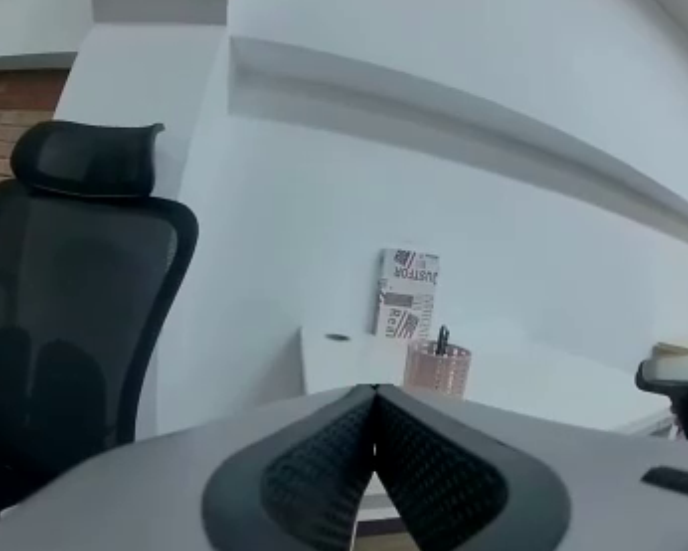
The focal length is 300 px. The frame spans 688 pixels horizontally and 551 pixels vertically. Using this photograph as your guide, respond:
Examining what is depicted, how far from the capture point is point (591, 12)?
2.638 feet

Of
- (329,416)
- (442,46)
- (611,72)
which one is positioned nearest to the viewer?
(329,416)

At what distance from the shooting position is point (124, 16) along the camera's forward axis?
1.720 feet

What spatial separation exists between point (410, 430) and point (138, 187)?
1.886 ft

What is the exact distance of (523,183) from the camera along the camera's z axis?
0.947m

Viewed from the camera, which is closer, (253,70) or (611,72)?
(253,70)

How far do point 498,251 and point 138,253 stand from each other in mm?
995

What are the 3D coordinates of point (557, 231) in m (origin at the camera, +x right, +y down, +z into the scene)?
(0.822, -0.150, 0.984)

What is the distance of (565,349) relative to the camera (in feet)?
3.353

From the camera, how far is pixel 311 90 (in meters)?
0.805

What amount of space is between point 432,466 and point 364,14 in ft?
3.182

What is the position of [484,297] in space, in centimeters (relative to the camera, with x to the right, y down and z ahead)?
(46.2, 8.1, 93.7)

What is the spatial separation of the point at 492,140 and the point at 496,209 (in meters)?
0.257

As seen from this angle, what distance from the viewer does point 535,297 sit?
97.8cm

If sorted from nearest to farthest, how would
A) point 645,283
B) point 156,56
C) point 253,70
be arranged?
point 156,56
point 253,70
point 645,283

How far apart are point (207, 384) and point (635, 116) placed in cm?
195.6

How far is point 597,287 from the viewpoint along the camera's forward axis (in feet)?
3.417

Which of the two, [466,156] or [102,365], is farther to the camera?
[466,156]

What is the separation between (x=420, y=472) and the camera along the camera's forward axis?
0.276 feet

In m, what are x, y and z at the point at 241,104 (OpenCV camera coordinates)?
(-0.311, -0.492, 0.776)

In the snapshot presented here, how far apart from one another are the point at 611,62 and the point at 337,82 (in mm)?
1268

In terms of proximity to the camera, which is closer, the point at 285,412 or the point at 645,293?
the point at 285,412

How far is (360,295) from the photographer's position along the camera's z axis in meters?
0.866
